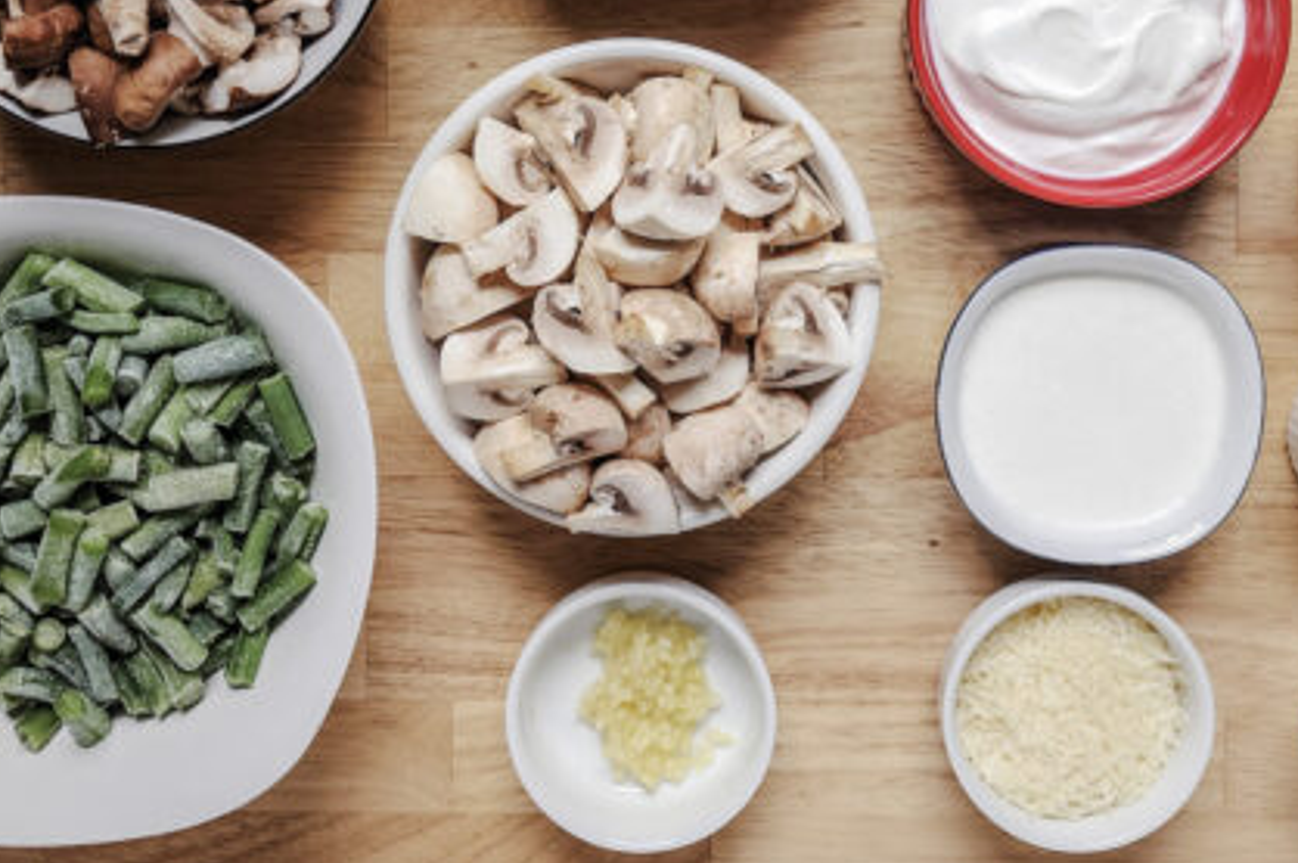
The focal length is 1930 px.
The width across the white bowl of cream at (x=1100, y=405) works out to 10.7 cm.
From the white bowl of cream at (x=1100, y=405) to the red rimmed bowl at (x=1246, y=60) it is 12.3 cm.
